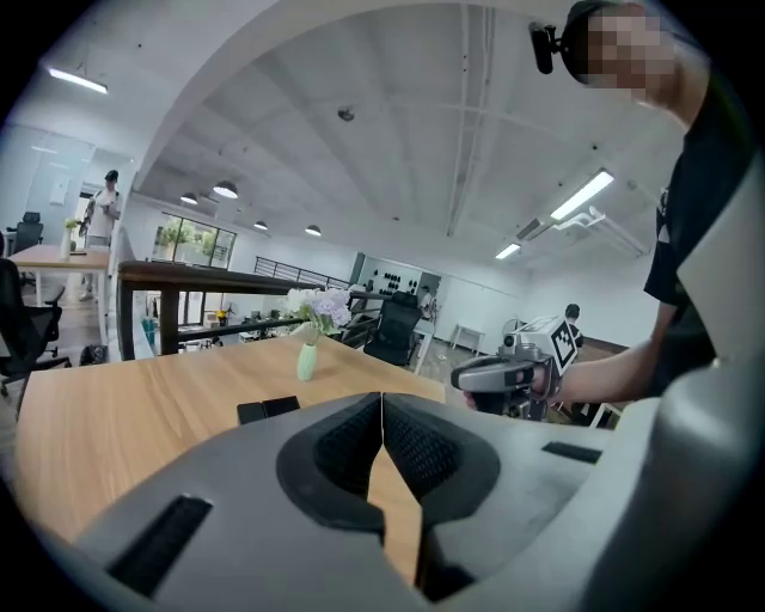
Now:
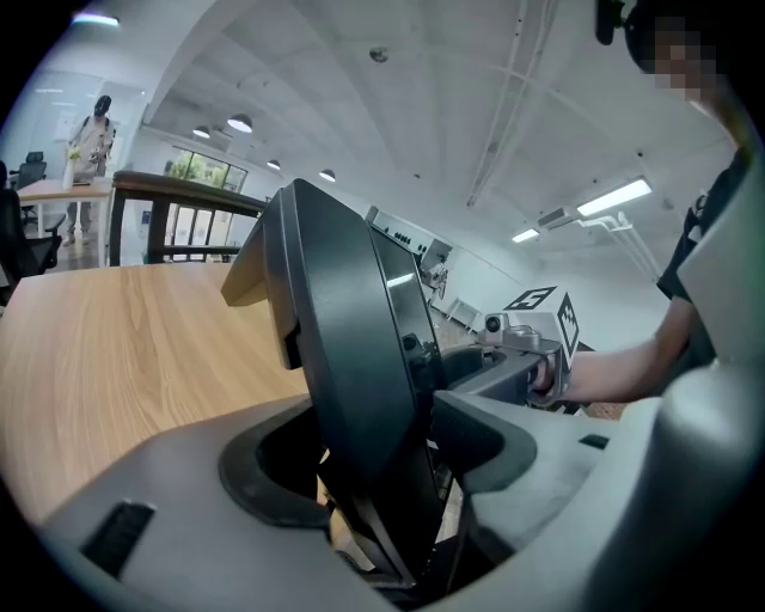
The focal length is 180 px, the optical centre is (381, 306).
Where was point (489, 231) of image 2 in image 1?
[473, 255]
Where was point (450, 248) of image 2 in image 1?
[439, 278]
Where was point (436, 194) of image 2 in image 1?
[417, 231]
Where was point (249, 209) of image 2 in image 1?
[254, 287]
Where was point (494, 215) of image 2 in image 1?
[474, 239]
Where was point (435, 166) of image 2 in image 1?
[411, 206]
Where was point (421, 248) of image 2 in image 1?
[411, 283]
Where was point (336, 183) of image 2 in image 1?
[322, 237]
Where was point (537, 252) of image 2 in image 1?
[522, 263]
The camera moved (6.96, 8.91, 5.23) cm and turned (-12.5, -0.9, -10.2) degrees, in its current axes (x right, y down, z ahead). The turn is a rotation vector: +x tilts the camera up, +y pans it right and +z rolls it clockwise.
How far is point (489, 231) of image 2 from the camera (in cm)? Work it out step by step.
Match in image 1: (473, 255)
Lens distortion: too large to triangulate
Estimated depth ~ 464.6 cm
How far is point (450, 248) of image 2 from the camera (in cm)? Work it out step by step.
Match in image 1: (439, 278)
Lens distortion: small
Without the rotation = (439, 278) rotated by (12.5, 0.9, 10.2) degrees = (453, 248)
Shift in x = 453 - 450 = 3 px, too small to triangulate
Estimated depth ~ 533.2 cm
